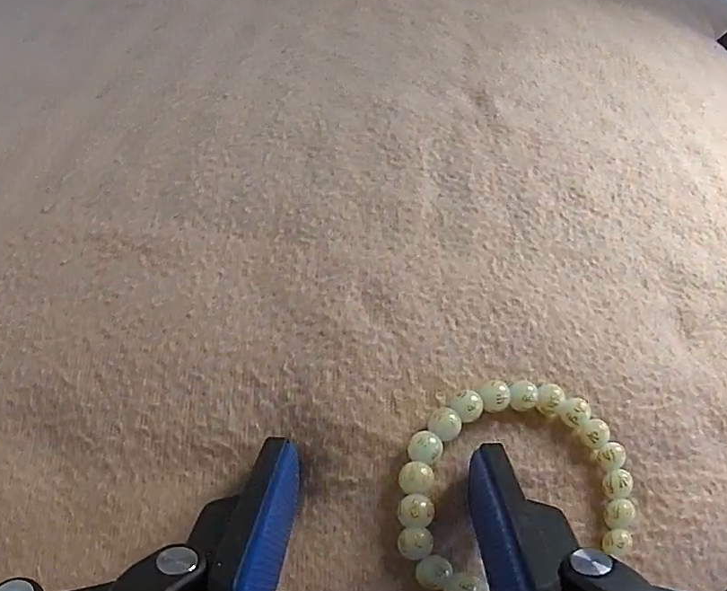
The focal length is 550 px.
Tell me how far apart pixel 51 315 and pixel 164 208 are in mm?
46

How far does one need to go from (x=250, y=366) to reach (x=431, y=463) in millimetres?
48

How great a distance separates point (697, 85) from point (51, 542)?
0.356m

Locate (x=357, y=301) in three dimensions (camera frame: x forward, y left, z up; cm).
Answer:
(14.4, 0.2, -0.1)

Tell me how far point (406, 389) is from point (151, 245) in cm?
8.0

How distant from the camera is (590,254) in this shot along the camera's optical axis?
0.166 meters

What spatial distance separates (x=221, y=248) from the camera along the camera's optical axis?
14.8 cm

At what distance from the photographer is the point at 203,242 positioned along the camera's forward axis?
14.8 cm

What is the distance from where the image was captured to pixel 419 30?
0.776 ft

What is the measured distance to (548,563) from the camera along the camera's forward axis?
7.5 centimetres

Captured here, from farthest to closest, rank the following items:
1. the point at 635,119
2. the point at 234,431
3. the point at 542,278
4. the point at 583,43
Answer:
1. the point at 583,43
2. the point at 635,119
3. the point at 542,278
4. the point at 234,431

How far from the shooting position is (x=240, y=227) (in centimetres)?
15.3

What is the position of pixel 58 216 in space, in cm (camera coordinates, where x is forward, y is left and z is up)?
(14.7, 9.2, 2.5)

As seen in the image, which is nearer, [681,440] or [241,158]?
[681,440]

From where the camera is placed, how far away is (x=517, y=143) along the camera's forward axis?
19.4cm

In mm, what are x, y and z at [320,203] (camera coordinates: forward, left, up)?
(162, 13, 27)

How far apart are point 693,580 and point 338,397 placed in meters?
0.103

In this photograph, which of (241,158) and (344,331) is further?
(241,158)

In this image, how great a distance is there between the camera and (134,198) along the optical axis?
15.4 cm

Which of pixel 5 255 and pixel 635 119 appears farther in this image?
pixel 635 119

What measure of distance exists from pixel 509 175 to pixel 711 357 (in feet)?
0.299

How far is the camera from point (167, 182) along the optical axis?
0.525 ft

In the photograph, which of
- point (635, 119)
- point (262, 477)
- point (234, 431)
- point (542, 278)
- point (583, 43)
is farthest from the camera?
point (583, 43)
